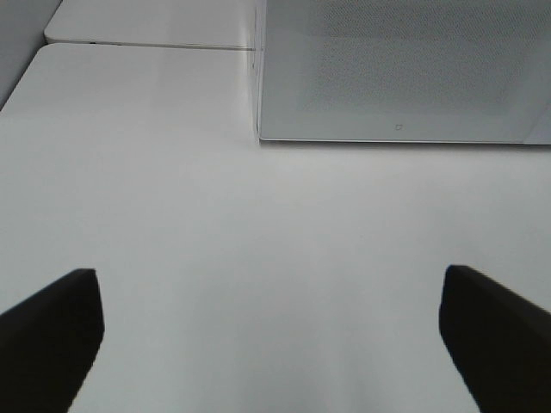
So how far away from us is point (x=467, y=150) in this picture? 54.6 cm
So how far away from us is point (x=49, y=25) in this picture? 70.8 cm
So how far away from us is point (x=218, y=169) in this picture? 50.2 cm
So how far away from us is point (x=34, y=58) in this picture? 64.6 cm
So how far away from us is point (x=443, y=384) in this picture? 34.5 cm
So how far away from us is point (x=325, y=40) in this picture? 42.0 cm
